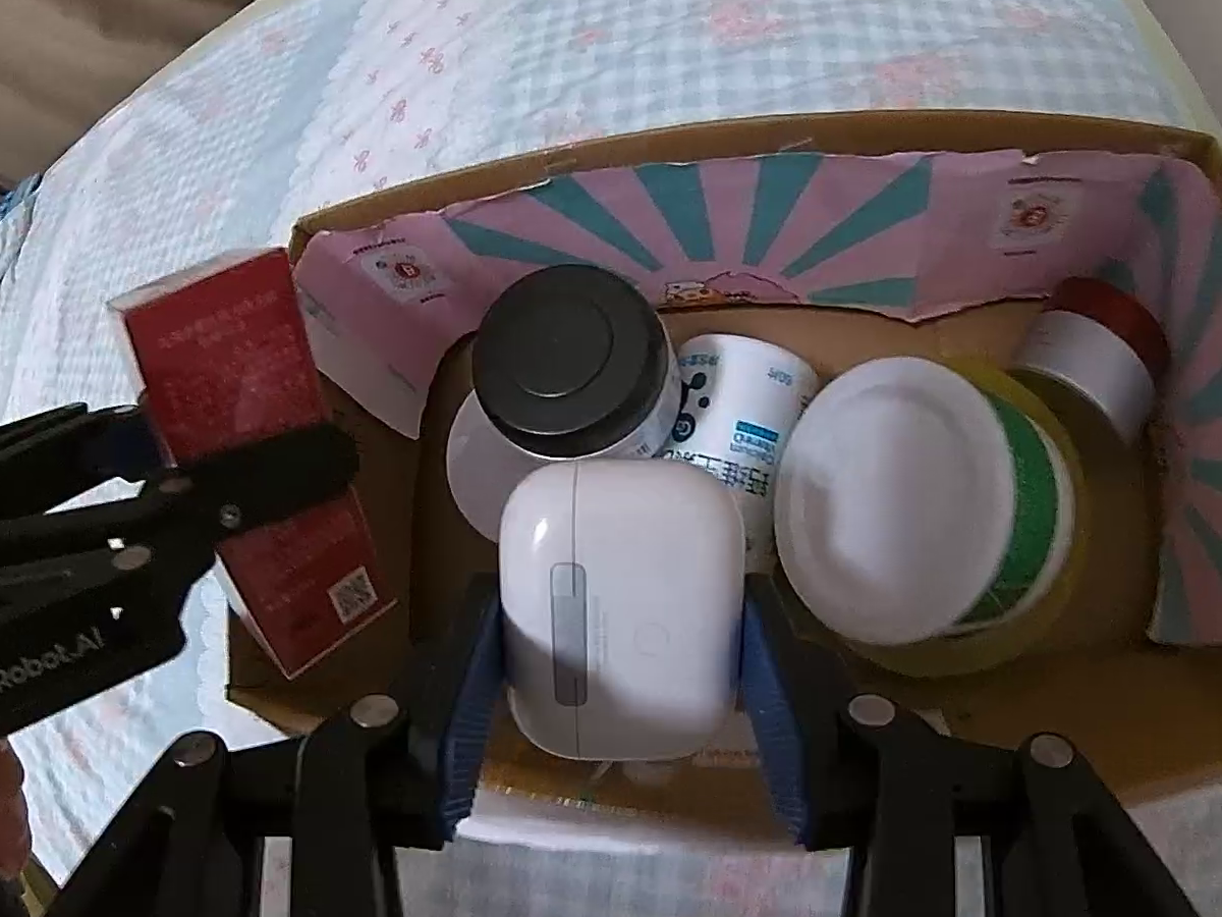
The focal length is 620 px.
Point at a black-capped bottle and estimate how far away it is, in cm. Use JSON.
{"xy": [565, 361], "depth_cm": 16.1}
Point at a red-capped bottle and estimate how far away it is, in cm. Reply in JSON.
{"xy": [1095, 351], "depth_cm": 15.0}
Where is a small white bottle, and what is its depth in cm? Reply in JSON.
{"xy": [743, 412], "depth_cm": 18.4}
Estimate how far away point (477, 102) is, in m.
0.329
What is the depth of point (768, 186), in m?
0.166
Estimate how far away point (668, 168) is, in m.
0.166
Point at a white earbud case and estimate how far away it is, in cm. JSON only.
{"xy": [621, 605], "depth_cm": 10.6}
